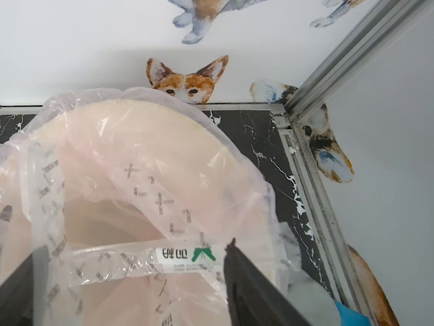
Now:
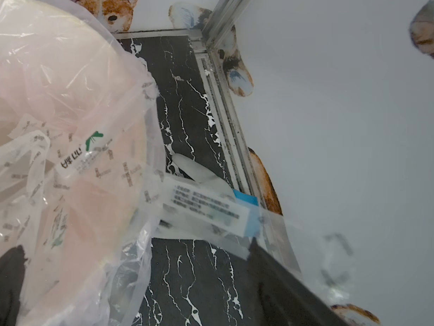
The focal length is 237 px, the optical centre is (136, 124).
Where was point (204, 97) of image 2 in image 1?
[290, 179]
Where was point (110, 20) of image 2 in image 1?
[190, 93]
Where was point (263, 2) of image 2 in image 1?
[365, 84]
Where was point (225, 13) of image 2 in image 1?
[315, 92]
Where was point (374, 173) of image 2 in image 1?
out of view
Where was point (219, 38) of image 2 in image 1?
[305, 115]
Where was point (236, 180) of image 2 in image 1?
[336, 287]
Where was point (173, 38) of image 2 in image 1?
[253, 113]
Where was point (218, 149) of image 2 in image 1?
[312, 243]
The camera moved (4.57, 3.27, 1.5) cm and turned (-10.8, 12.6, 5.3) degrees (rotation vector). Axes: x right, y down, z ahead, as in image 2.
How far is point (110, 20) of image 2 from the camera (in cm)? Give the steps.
Match in image 1: (190, 93)
Lens distortion: small, but non-square pixels can throw off triangulation
Depth: about 46.2 cm
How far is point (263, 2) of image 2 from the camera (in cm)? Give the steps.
Match in image 1: (365, 84)
Lens distortion: small, but non-square pixels can throw off triangulation
Depth: about 40.9 cm
